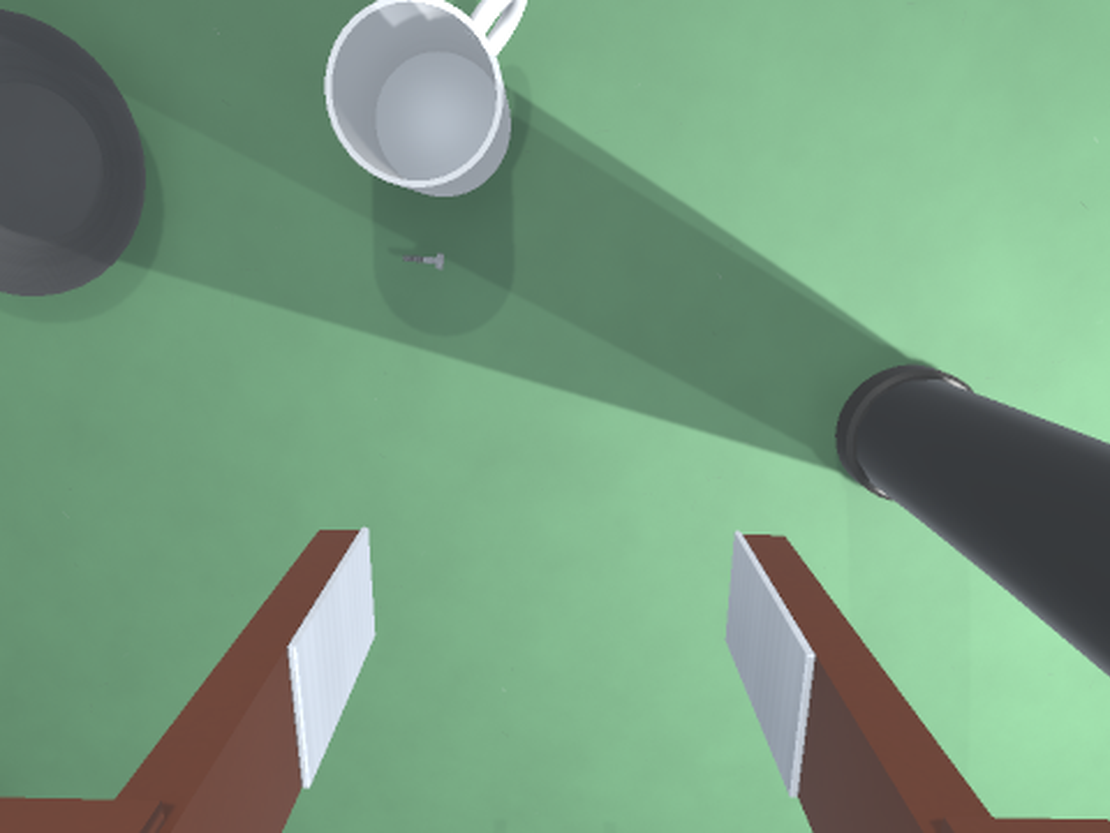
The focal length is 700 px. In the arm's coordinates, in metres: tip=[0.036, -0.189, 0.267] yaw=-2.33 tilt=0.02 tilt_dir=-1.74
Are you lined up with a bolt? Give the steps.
Bolt: at (426, 260)
Spot straight below the gripper: (541, 322)
Offset right in the picture ~ -0.072 m
Offset up in the picture ~ 0.039 m
Picture right, in the arm's axes = (cos(yaw), sin(yaw)) = (cos(-2.33), sin(-2.33)) = (-0.688, -0.725)
Picture up, in the arm's axes = (-sin(yaw), cos(yaw)) = (0.725, -0.688)
Move = offset right * picture right + offset up * picture up = -0.072 * (-0.688, -0.725) + 0.039 * (0.725, -0.688) = (0.078, 0.025) m
Goal = tip + move = (0.036, -0.189) + (0.078, 0.025) = (0.114, -0.164) m
Distance to move = sqrt(0.078**2 + 0.025**2) = 0.082 m
Lined up (within 0.02 m)? 0.082 >= 0.02, so no
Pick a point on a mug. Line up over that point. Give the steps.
Mug: at (424, 93)
Spot straight below the gripper: (541, 322)
Offset right in the picture ~ -0.071 m
Offset up in the picture ~ 0.136 m
Picture right, in the arm's axes = (cos(yaw), sin(yaw)) = (cos(-2.33), sin(-2.33)) = (-0.688, -0.725)
Picture up, in the arm's axes = (-sin(yaw), cos(yaw)) = (0.725, -0.688)
Move = offset right * picture right + offset up * picture up = -0.071 * (-0.688, -0.725) + 0.136 * (0.725, -0.688) = (0.147, -0.042) m
Goal = tip + move = (0.036, -0.189) + (0.147, -0.042) = (0.183, -0.231) m
Distance to move = sqrt(0.147**2 + (-0.042)**2) = 0.153 m
Lined up to begin with (within 0.02 m)? 0.153 >= 0.02, so no
